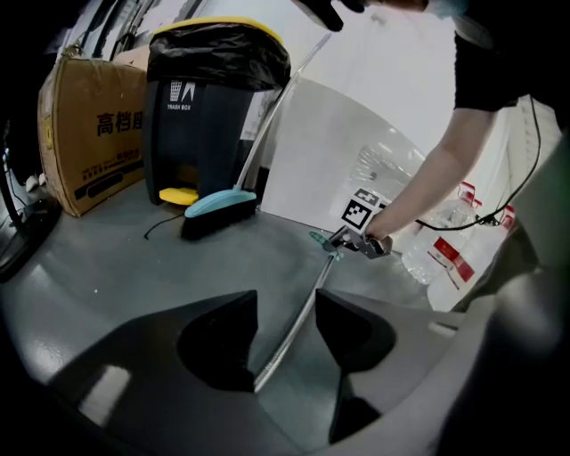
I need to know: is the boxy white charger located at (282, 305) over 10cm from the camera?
no boxy white charger in this image
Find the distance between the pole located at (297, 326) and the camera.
approximately 22.6cm
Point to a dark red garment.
dark red garment not visible
